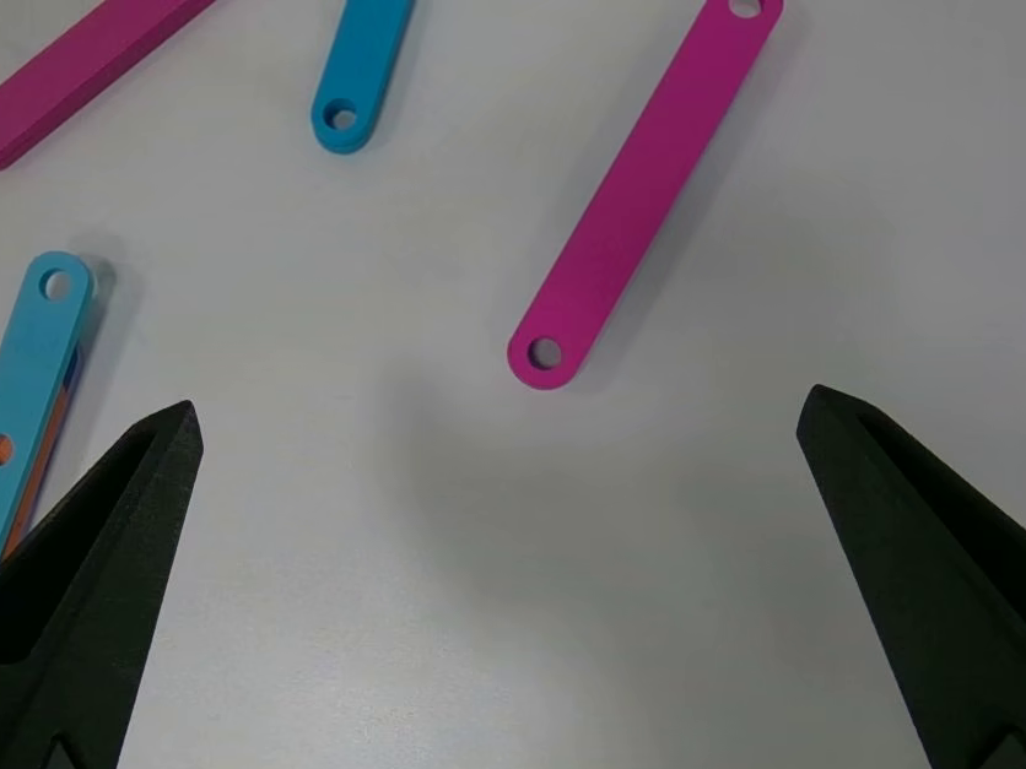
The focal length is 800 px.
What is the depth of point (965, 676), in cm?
8.6
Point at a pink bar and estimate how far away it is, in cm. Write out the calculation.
Pixel: (681, 118)
Endpoints: (610, 166), (674, 203)
Apparent size = sqrt((674 - 610)^2 + (203 - 166)^2) = 74 px
True size ≈ 2.0 cm
Depth = focal length * true size / apparent size = 800 * 2.0 / 74 = 21.6 cm
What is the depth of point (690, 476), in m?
0.22
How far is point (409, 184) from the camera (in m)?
0.23
